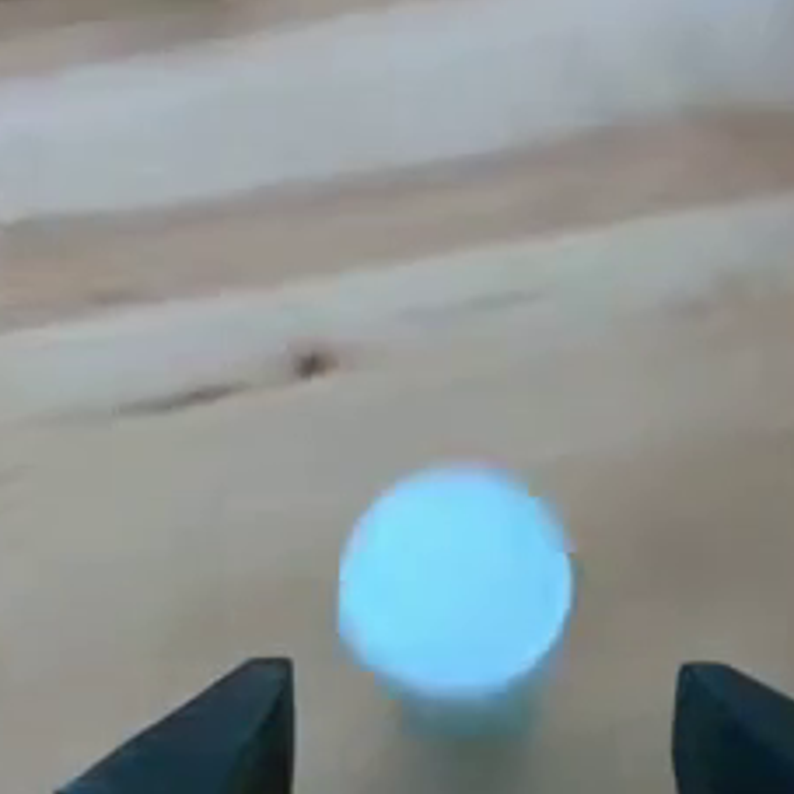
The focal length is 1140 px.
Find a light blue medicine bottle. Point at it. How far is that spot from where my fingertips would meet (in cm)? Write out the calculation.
Where the fingertips would meet: at (508, 718), depth ≈ 11.0 cm
Light blue medicine bottle: at (452, 582), depth ≈ 14.1 cm
Forward = object depth - fingertip depth = 14.1 - 11.0 = 3.1 cm
Right of the fingertips ≈ -0.4 cm
Down from the fingertips ≈ -1.1 cm
Straight-line distance = √(forward² + right² + down²) = √(3.1² + (-0.4)² + (-1.1)²) = 3.3 cm
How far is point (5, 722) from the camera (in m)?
0.191
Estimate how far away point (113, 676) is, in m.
0.191
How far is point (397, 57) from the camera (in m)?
0.224
